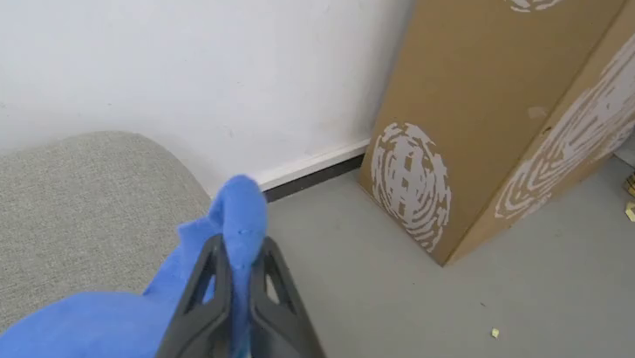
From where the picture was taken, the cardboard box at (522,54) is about 58 cm away.
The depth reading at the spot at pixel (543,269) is 87 cm.
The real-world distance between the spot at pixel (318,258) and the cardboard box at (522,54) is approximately 44 cm.
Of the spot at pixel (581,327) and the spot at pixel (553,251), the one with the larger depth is the spot at pixel (553,251).
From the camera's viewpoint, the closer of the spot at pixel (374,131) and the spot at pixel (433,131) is the spot at pixel (433,131).
